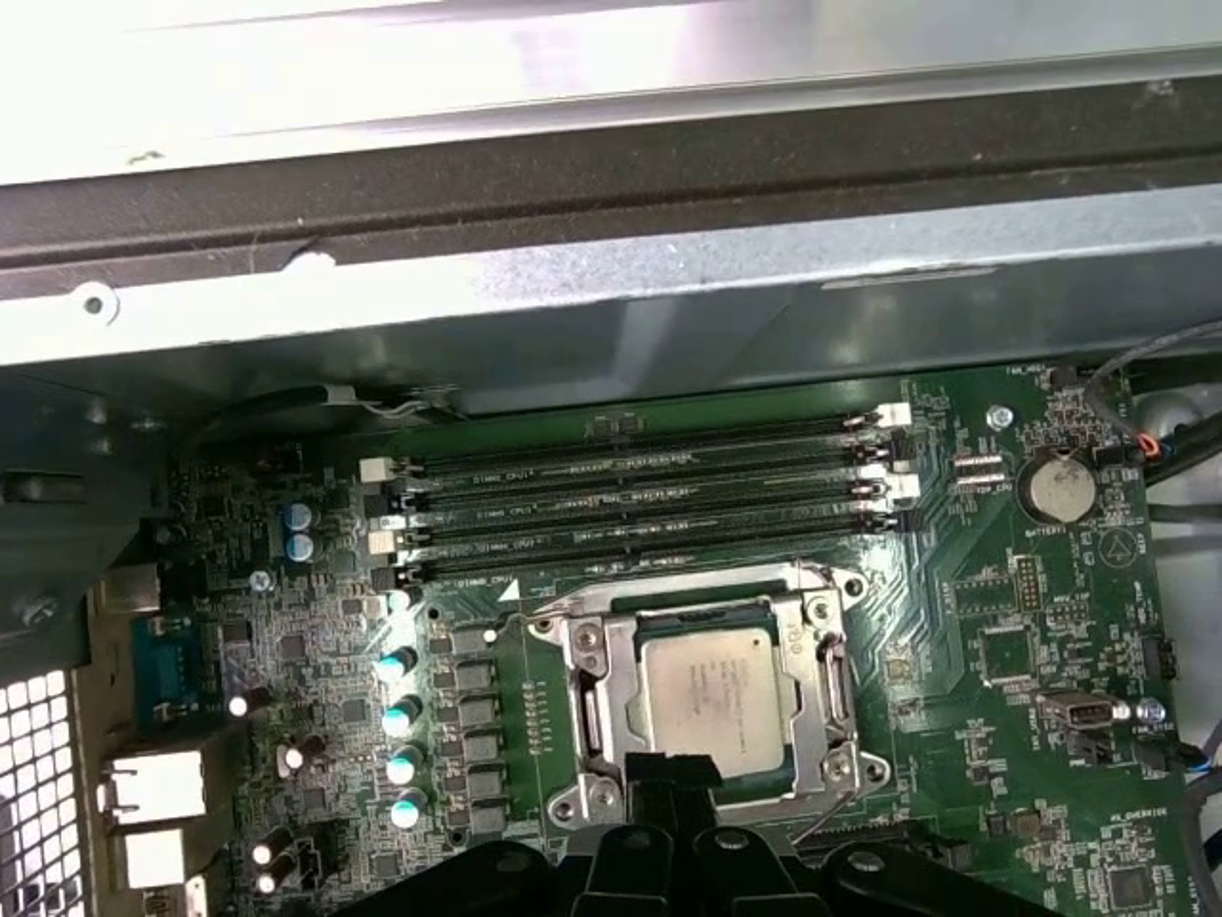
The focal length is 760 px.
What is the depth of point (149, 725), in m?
0.211
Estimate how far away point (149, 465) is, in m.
0.182
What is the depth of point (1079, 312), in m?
0.168
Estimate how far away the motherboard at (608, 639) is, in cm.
22.5
